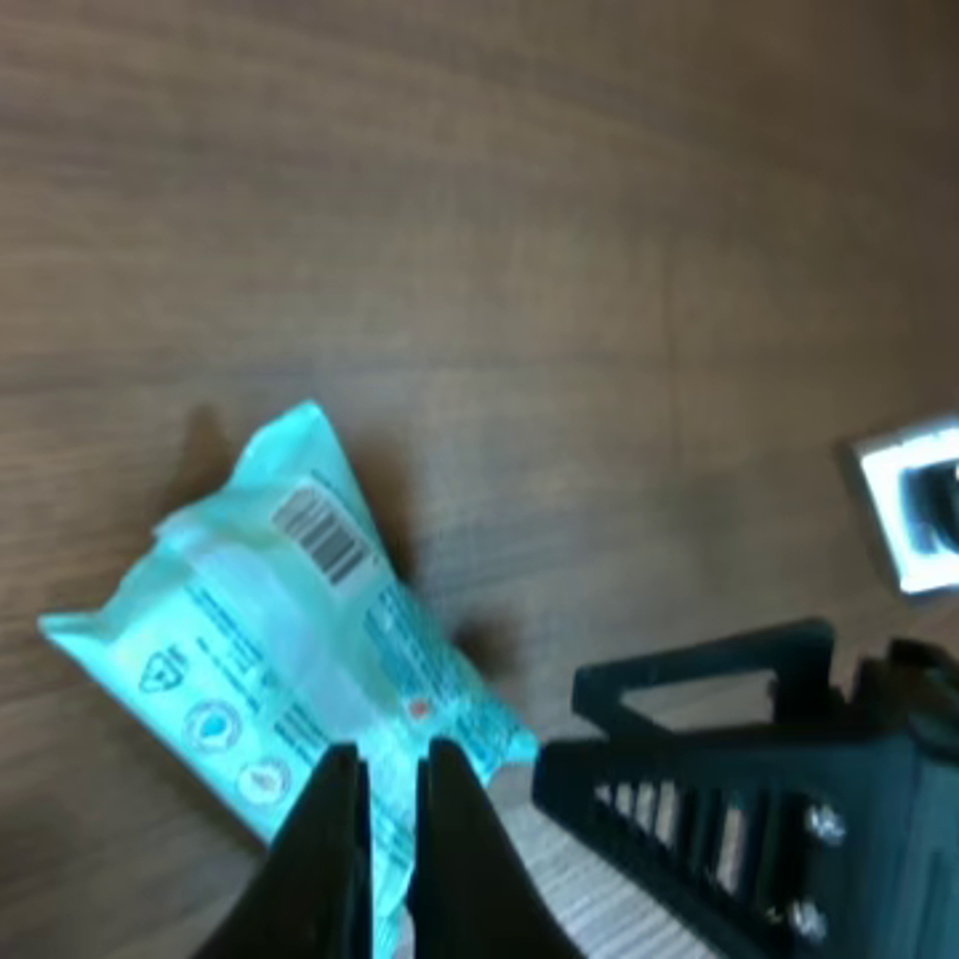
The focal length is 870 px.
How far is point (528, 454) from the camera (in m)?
0.30
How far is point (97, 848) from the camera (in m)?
0.20
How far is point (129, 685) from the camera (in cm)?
19.4
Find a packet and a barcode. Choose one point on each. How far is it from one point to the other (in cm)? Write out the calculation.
Packet: pixel (265, 643), depth ≈ 19.9 cm
Barcode: pixel (310, 520), depth ≈ 20.6 cm
Gap in the image plane ≈ 3.0 cm
Depth gap = 20.6 - 19.9 = 0.7 cm
Straight-line distance = √(gap in the image plane² + depth gap²) = √(3.0² + 0.7²) = 3.1 cm
